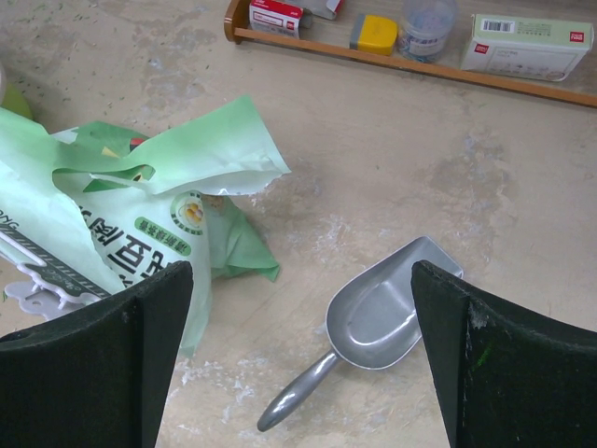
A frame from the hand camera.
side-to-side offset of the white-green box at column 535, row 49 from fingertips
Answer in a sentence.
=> Measured left/right from the fingertips, the white-green box at column 535, row 49 sits 23.9 cm to the right.
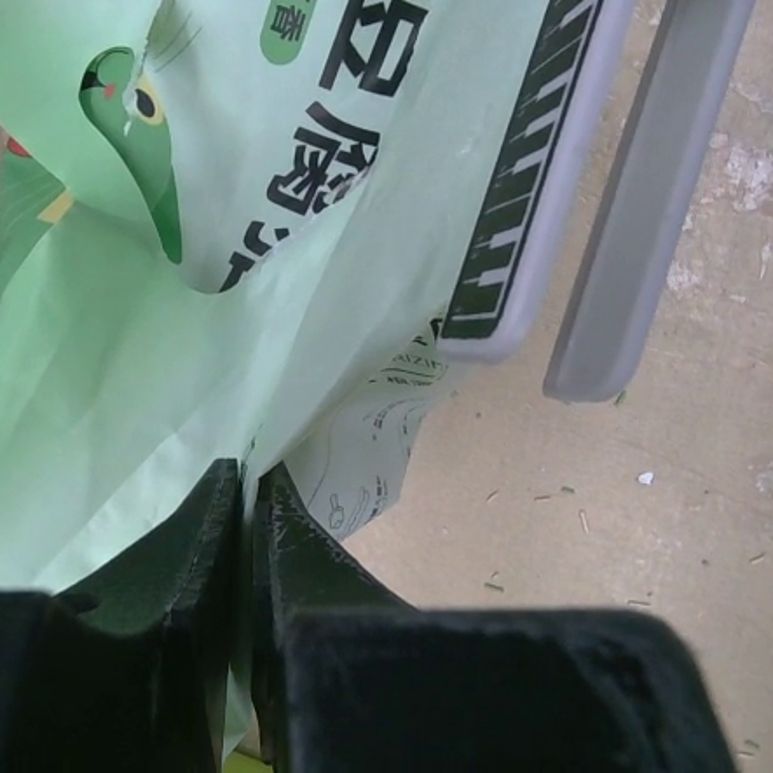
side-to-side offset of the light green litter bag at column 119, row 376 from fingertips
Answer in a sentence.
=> Measured left/right from the fingertips, the light green litter bag at column 119, row 376 sits 3.5 cm to the left.
